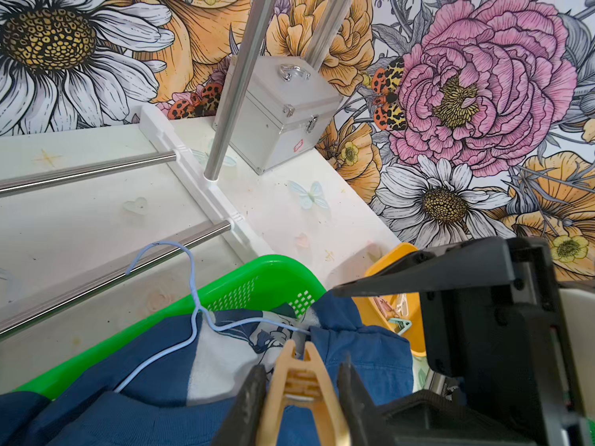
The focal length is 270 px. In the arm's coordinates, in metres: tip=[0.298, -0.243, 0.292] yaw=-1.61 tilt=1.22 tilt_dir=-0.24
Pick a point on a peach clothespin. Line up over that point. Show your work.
Peach clothespin: at (303, 394)
Where the gripper would land: (305, 380)
Offset right in the picture ≈ -0.003 m
Offset up in the picture ≈ -0.005 m
Picture right, in the arm's axes = (cos(yaw), sin(yaw)) = (cos(-1.61), sin(-1.61)) = (-0.039, -0.999)
Picture up, in the arm's axes = (-sin(yaw), cos(yaw)) = (0.999, -0.039)
Move = offset right × picture right + offset up × picture up = -0.003 × (-0.039, -0.999) + (-0.005) × (0.999, -0.039) = (-0.005, 0.003) m
New position = tip + move = (0.298, -0.243) + (-0.005, 0.003) = (0.293, -0.240) m
Length of the move = √((-0.005)² + 0.003²) = 0.006 m
Lined up to begin with (within 0.02 m)? 0.006 < 0.02, so yes
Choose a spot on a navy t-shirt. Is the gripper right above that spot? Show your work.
Navy t-shirt: at (105, 436)
Where the gripper would land: (305, 380)
Offset right in the picture ≈ -0.064 m
Offset up in the picture ≈ -0.007 m
Picture right, in the arm's axes = (cos(yaw), sin(yaw)) = (cos(-1.61), sin(-1.61)) = (-0.039, -0.999)
Picture up, in the arm's axes = (-sin(yaw), cos(yaw)) = (0.999, -0.039)
Move = offset right × picture right + offset up × picture up = -0.064 × (-0.039, -0.999) + (-0.007) × (0.999, -0.039) = (-0.004, 0.064) m
New position = tip + move = (0.298, -0.243) + (-0.004, 0.064) = (0.294, -0.179) m
Length of the move = √((-0.004)² + 0.064²) = 0.064 m
Lined up (within 0.02 m)? 0.064 ≥ 0.02, so no
